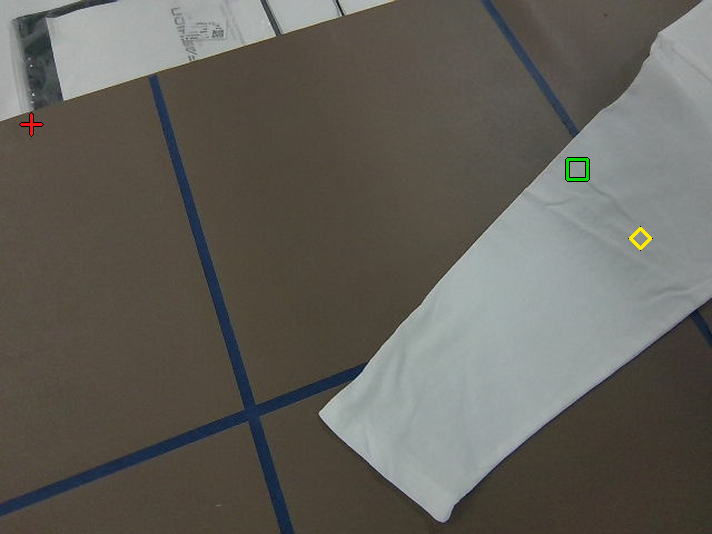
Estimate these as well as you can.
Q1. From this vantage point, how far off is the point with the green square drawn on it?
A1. 20.7 inches

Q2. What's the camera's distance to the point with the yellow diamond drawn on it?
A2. 19.5 inches

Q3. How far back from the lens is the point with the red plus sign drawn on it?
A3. 22.1 inches

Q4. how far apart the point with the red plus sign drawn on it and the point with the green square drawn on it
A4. 23.0 inches

